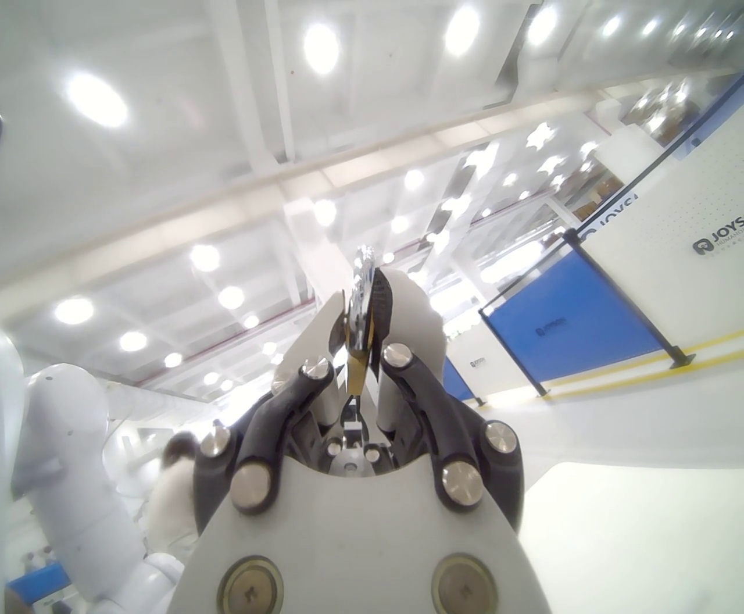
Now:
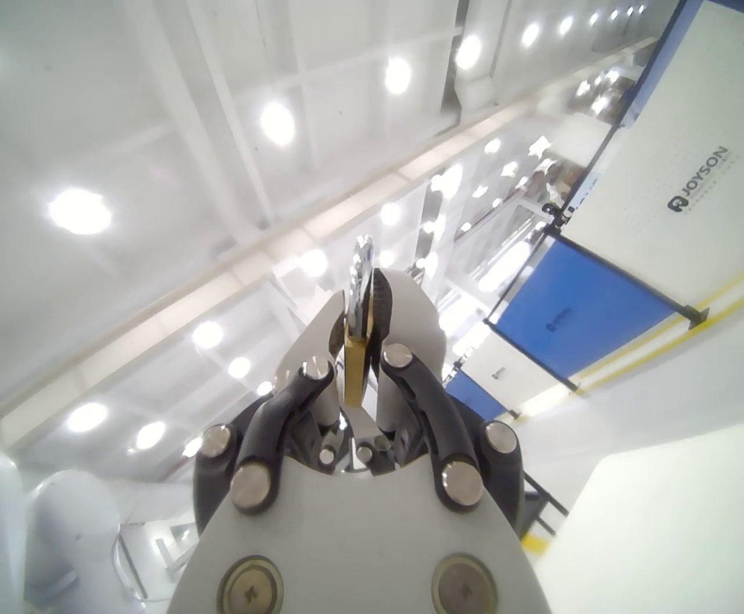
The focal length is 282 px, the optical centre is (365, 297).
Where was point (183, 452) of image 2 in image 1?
[163, 362]
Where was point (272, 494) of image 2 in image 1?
on the gripper
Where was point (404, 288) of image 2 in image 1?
moved
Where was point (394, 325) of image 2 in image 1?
moved
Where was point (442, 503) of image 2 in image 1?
on the gripper
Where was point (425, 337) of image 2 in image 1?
moved
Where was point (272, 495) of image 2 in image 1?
on the gripper
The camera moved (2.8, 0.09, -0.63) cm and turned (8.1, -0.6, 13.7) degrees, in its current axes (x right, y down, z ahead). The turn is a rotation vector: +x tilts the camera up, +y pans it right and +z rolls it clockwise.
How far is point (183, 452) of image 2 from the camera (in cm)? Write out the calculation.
In image 1: (163, 362)
Lens distortion: small
Corrected for the turn = (163, 362) rotated by (-8.1, 0.6, -13.7) degrees = (183, 454)
Parallax in y = 454 - 452 = 2 px, too small to triangulate
Depth ~ 491.5 cm
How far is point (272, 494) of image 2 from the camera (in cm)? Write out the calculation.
In image 1: it moves with the camera, so can't triangulate
Depth ~ 6.2 cm
